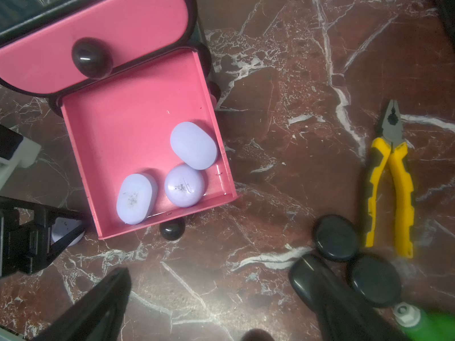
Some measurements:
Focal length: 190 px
I'd like the distance from the camera to the black knob located at (91, 56).
=> 0.161 m
Tell me how the hand must move, in its own frame, to be at the green plastic-handled implement located at (434, 326).
=> 0.205 m to the right, 0.119 m down, 0.040 m forward
Is the black knob located at (91, 56) sitting left or right of the fingertips?
=> left
Per the end effector's camera, does it need to go up or down to point at the black knob located at (91, 56)?
=> up
